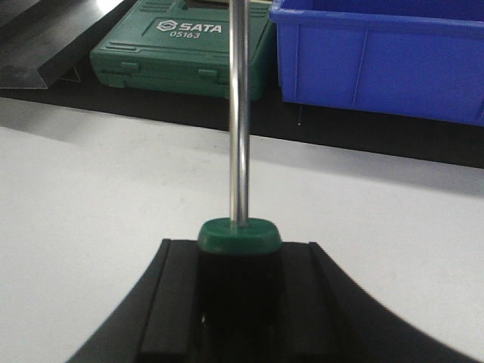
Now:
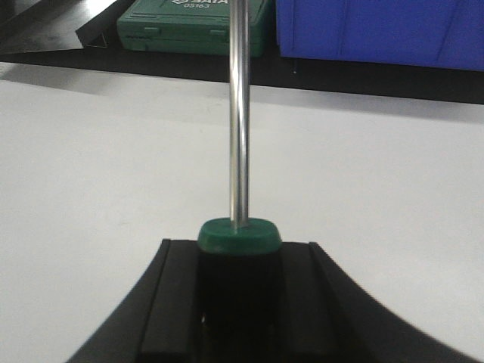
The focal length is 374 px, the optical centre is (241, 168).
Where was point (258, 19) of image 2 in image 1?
[256, 55]
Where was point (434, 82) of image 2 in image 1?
[471, 142]
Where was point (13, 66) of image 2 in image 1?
out of view
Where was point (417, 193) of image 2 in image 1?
[453, 312]
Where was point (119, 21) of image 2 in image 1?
[93, 53]
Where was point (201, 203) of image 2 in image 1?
hidden
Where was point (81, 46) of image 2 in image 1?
[45, 85]
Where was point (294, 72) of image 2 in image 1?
[298, 123]
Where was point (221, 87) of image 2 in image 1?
[211, 136]
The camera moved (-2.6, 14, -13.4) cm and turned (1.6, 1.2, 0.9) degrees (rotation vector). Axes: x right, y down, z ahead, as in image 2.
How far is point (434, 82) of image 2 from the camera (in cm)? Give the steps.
Same point in image 1: (471, 142)
Lens distortion: small
Without the rotation = (471, 142) rotated by (-1.6, -1.2, -0.9) degrees = (460, 149)
Parallax in y = 149 - 82 = 67 px
Pixels from centre = 149 - 168 = -19 px
Depth = (focal length · move down - pixels from centre · move ahead) / parallax = (374 · 14 - (-19) · (-13.4)) / 67 = (5236 - 254.6) / 67 = 4981.4 / 67 = 74.3 cm
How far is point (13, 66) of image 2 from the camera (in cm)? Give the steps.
Same point in image 1: out of view, so can't triangulate
Depth ≈ 97.4 cm
